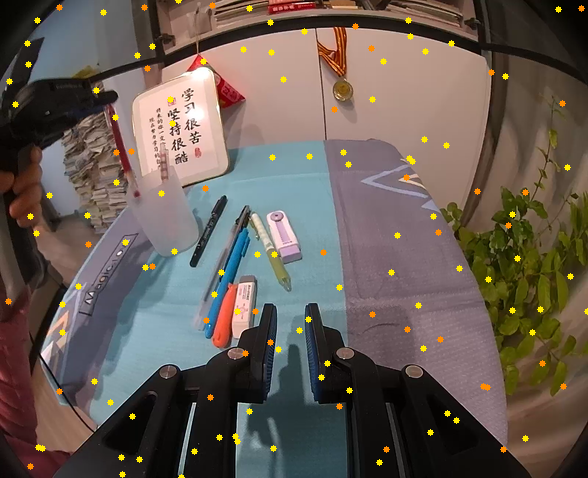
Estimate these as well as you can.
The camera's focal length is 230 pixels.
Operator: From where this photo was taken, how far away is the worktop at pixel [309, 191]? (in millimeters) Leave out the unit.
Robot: 327
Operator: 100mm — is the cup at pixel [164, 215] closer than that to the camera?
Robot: no
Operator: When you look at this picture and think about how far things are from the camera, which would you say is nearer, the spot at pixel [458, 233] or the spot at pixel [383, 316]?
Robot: spot at pixel [383, 316]
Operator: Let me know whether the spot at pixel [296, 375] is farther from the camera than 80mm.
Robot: yes
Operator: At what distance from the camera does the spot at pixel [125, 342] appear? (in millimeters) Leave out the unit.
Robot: 180
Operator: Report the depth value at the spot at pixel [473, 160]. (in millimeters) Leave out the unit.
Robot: 539
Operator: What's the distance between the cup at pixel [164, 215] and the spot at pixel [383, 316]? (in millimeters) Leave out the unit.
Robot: 251
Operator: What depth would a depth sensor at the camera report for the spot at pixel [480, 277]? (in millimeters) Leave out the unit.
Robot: 297
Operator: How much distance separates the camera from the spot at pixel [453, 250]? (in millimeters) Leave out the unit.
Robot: 217
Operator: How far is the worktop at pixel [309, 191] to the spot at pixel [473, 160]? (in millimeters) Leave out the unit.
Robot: 662
